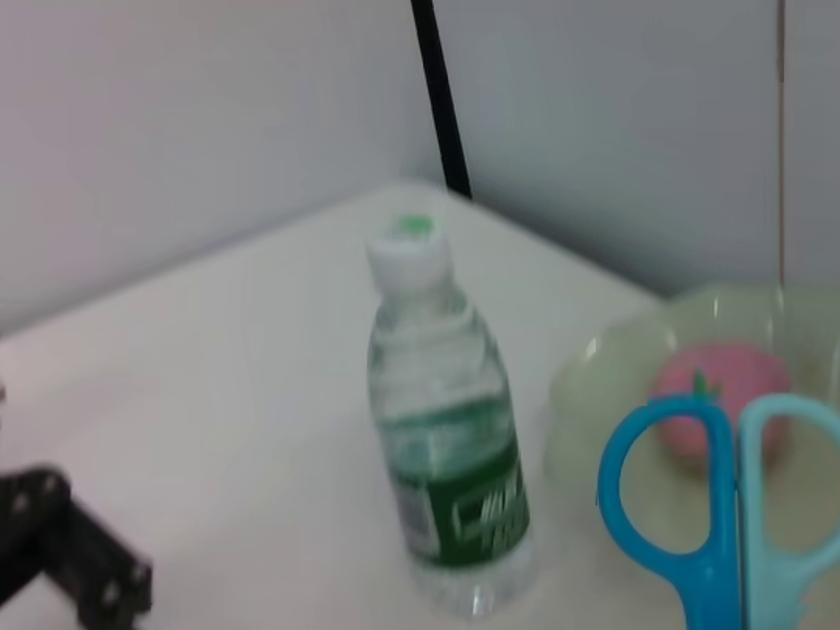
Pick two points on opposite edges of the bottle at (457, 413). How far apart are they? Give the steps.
Actual size ≈ 5.7 cm
Opposite edges: (378, 433), (510, 400)
Size in the image = √((510 - 378)² + (433 - 400)²) = 136 px
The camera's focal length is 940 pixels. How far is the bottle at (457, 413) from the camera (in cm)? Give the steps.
Distance = focal length · actual size / size in the image = 940 · 5.7 / 136 = 39.4 cm
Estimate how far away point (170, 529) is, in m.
0.51
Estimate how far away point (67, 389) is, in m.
0.65
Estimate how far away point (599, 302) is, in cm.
64.5
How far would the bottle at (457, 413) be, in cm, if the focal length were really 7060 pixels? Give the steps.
Distance = focal length · actual size / size in the image = 7060 · 5.7 / 136 = 295.9 cm
